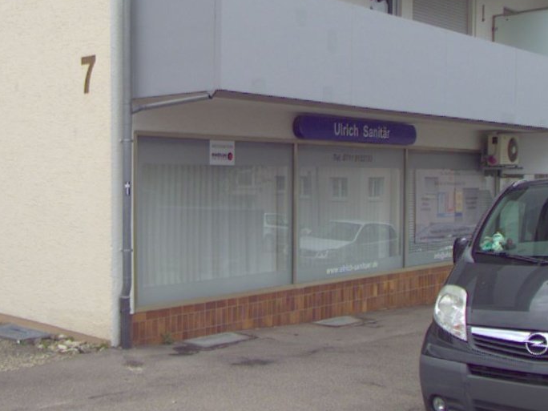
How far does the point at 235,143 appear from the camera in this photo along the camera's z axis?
401 inches

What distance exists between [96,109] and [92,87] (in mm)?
237

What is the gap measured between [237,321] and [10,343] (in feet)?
9.62

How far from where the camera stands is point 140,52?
8647 mm

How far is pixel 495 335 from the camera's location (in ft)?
18.1

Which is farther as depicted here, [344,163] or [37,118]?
[344,163]

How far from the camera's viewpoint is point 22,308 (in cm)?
978

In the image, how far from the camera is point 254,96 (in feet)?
27.7

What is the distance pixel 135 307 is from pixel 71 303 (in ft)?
2.77

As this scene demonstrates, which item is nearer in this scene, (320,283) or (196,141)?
(196,141)

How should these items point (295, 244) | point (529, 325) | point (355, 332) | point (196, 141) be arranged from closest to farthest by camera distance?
point (529, 325), point (196, 141), point (355, 332), point (295, 244)

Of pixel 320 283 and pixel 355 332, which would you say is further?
pixel 320 283

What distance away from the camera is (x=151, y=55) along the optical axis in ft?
28.0

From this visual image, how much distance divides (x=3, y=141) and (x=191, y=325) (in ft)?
11.0

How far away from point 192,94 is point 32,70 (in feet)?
8.41

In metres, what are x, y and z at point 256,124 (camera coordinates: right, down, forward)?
(-0.25, -1.02, 10.53)

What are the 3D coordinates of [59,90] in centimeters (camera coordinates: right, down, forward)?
(-254, -133, 916)

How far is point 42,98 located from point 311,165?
4226 millimetres

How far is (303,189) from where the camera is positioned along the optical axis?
38.5 feet

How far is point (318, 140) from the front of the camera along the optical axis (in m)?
11.6

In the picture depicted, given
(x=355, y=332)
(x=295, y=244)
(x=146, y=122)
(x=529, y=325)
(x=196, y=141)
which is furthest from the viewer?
(x=295, y=244)

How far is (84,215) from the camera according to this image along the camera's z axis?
891cm

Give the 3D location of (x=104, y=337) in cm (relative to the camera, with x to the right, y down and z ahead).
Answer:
(-190, 143, 872)
